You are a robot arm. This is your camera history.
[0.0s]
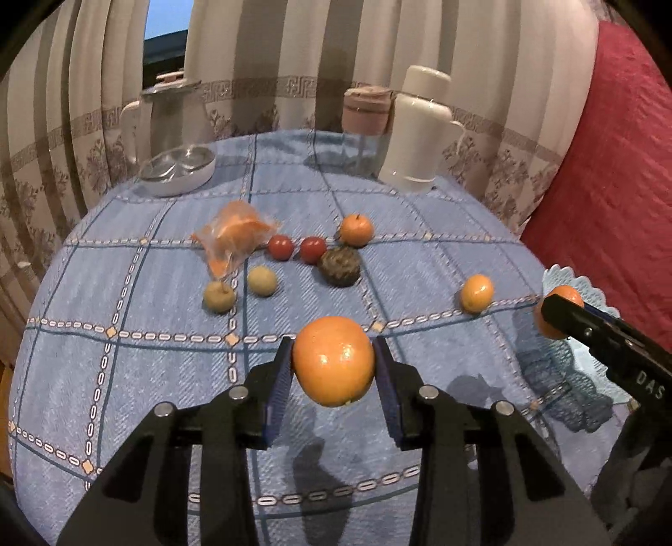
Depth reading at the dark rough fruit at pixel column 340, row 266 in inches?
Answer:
10.0 inches.
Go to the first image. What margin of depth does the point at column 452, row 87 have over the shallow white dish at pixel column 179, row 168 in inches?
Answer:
5.8 inches.
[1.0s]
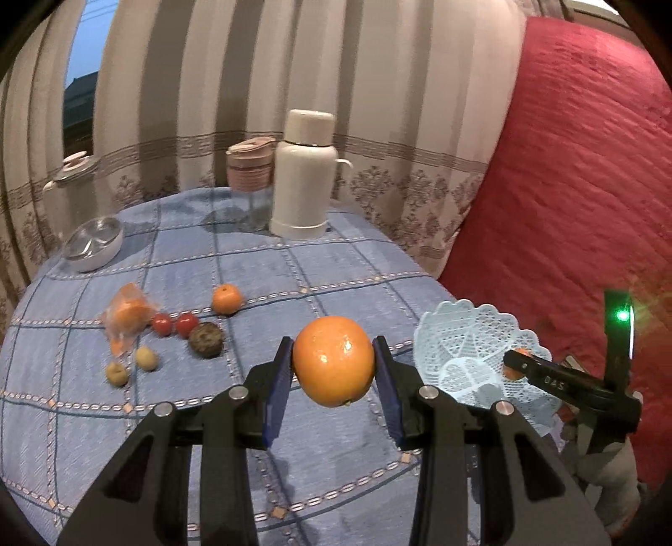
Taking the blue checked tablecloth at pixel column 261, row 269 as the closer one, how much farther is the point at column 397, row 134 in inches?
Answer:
12.7 inches.
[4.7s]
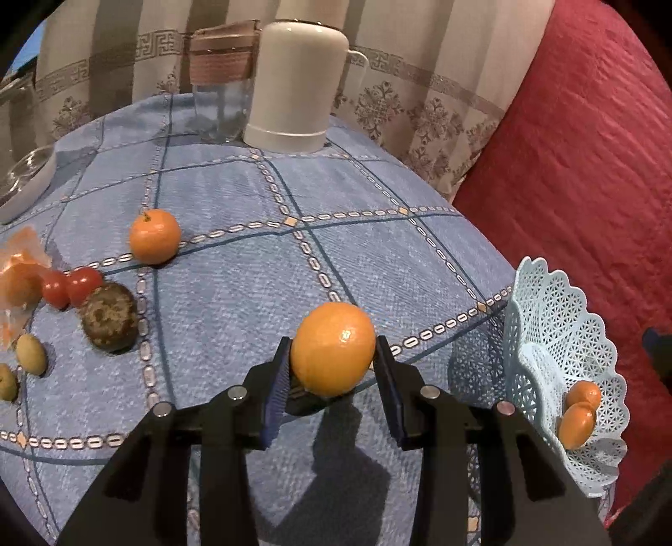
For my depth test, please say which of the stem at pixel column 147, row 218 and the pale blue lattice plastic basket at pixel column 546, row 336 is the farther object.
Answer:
The pale blue lattice plastic basket.
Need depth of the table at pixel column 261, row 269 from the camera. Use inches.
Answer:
6.9 inches.
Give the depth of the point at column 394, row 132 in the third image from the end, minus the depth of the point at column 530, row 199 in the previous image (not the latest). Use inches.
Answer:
-15.4 inches.
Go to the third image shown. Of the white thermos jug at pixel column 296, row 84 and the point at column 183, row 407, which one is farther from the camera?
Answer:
The white thermos jug at pixel column 296, row 84.
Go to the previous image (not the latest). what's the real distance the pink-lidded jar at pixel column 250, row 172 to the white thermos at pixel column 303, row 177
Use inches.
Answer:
3.8 inches.
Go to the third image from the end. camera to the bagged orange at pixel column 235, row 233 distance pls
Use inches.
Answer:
9.8 inches.
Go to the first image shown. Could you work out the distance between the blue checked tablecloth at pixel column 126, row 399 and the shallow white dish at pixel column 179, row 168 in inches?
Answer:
15.2 inches.
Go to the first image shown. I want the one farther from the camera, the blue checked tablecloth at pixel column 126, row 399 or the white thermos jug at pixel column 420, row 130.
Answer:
The white thermos jug.
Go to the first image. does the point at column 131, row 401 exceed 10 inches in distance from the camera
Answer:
No.
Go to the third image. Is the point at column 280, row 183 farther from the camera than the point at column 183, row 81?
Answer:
No.
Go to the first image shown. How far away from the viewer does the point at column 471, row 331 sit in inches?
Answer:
9.3 inches.
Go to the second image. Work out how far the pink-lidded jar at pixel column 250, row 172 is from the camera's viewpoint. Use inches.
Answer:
16.4 inches.
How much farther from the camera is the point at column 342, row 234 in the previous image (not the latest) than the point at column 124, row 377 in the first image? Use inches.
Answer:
15.4 inches.
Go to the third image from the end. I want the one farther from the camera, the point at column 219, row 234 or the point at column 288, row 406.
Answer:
The point at column 219, row 234.
